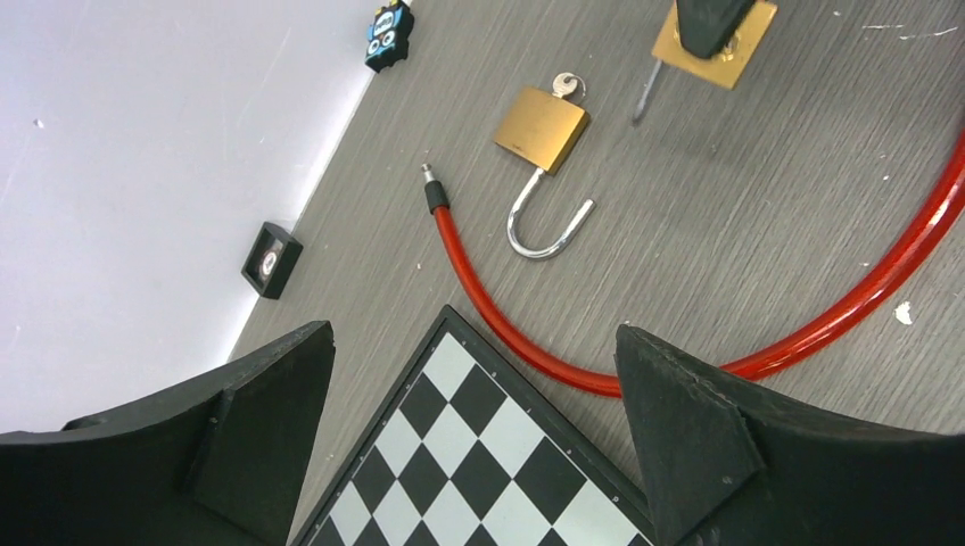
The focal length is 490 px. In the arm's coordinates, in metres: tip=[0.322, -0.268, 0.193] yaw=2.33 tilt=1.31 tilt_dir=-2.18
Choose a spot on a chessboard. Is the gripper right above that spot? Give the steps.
Chessboard: at (473, 471)
Going straight down, the gripper lands at: (664, 395)
Error right in the picture ≈ -0.121 m
Error up in the picture ≈ -0.041 m
Picture right, in the arm's axes = (cos(yaw), sin(yaw)) = (cos(2.33), sin(2.33)) = (-0.688, 0.725)
Picture up, in the arm's axes = (-sin(yaw), cos(yaw)) = (-0.725, -0.688)
Move = error right × picture right + error up × picture up = -0.121 × (-0.688, 0.725) + (-0.041) × (-0.725, -0.688) = (0.113, -0.060) m
New position = tip + move = (0.322, -0.268) + (0.113, -0.060) = (0.435, -0.328) m
Distance to move = √(0.113² + (-0.060)²) = 0.128 m
Lined up (within 0.02 m)? 0.128 ≥ 0.02, so no
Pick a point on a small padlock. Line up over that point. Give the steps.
Small padlock: at (544, 124)
Going straight down, the gripper lands at: (664, 395)
Error right in the picture ≈ -0.052 m
Error up in the picture ≈ 0.197 m
Picture right, in the arm's axes = (cos(yaw), sin(yaw)) = (cos(2.33), sin(2.33)) = (-0.688, 0.725)
Picture up, in the arm's axes = (-sin(yaw), cos(yaw)) = (-0.725, -0.688)
Move = error right × picture right + error up × picture up = -0.052 × (-0.688, 0.725) + 0.197 × (-0.725, -0.688) = (-0.107, -0.173) m
New position = tip + move = (0.322, -0.268) + (-0.107, -0.173) = (0.215, -0.441) m
Distance to move = √((-0.107)² + (-0.173)²) = 0.203 m
Already lined up (within 0.02 m)? 0.203 ≥ 0.02, so no
